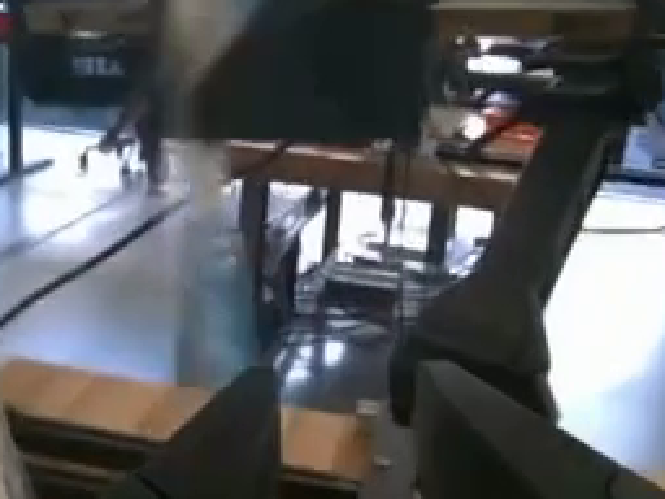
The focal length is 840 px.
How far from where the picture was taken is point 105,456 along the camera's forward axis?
57.6 cm

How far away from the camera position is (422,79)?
219 millimetres

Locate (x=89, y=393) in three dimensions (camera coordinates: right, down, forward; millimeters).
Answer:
(-196, 116, 667)

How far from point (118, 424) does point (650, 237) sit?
13.862ft

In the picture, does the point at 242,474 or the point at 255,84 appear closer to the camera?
the point at 242,474

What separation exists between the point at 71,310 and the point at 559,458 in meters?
2.872

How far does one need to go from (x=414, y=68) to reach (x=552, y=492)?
157 millimetres

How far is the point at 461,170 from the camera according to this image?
1.673 metres

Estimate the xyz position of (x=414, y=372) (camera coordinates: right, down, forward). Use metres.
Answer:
(0.045, 0.069, 0.480)

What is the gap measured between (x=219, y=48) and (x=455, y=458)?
0.352 ft

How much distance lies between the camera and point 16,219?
146.05 inches

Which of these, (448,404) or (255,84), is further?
(255,84)

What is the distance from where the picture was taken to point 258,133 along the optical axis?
7.10 inches

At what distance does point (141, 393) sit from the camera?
0.677 meters

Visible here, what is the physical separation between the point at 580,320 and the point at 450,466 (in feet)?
10.781

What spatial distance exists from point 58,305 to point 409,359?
8.384 ft

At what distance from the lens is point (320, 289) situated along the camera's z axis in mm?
2753

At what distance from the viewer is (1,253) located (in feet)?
10.858

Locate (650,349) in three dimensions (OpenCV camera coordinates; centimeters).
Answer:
(111.9, 35.2, 305.0)

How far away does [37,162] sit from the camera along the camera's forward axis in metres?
4.407
